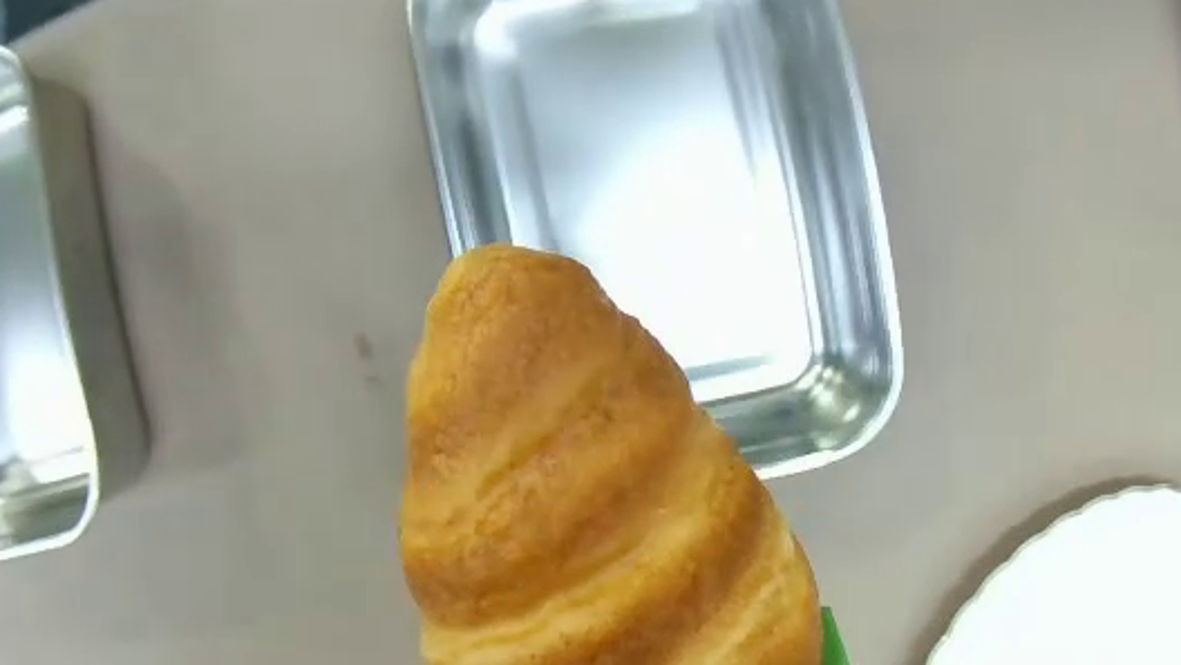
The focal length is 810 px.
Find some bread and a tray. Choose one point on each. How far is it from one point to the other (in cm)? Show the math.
Bread: at (609, 576), depth ~ 10.3 cm
Tray: at (3, 404), depth ~ 30.1 cm
Gap in the image plane ~ 26.6 cm
Depth gap = 30.1 - 10.3 = 19.8 cm
Straight-line distance = sqrt(gap in the image plane**2 + depth gap**2) = sqrt(26.6**2 + 19.8**2) = 33.2 cm
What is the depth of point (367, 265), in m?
0.293
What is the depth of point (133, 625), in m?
0.323
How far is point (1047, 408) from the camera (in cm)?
31.0
